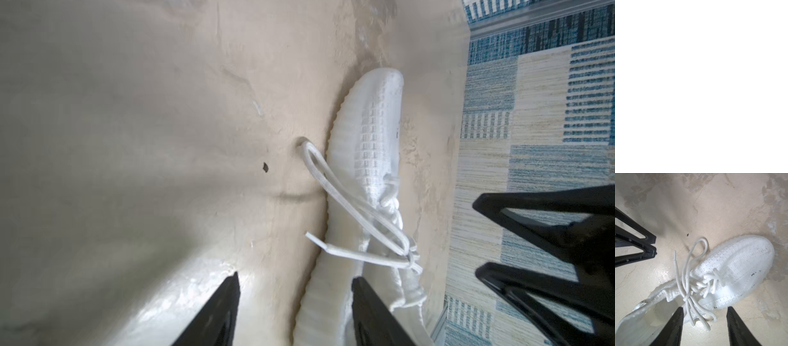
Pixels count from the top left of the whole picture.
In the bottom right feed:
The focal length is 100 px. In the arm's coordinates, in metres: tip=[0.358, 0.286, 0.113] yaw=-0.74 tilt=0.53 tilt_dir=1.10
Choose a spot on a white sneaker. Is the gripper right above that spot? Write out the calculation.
White sneaker: pixel (733, 272)
Spot straight below the gripper: (709, 295)
Offset right in the picture ≈ 0.036 m
Offset up in the picture ≈ 0.032 m
Picture right, in the arm's axes = (cos(yaw), sin(yaw)) = (cos(-0.74), sin(-0.74)) = (0.738, -0.674)
Picture up, in the arm's axes = (-sin(yaw), cos(yaw)) = (0.674, 0.738)
Move = offset right × picture right + offset up × picture up = 0.036 × (0.738, -0.674) + 0.032 × (0.674, 0.738) = (0.048, -0.001) m
New position = tip + move = (0.358, 0.286) + (0.048, -0.001) = (0.406, 0.285) m
Length of the move = √(0.048² + (-0.001)²) = 0.048 m
Lined up (within 0.02 m)? 0.048 ≥ 0.02, so no
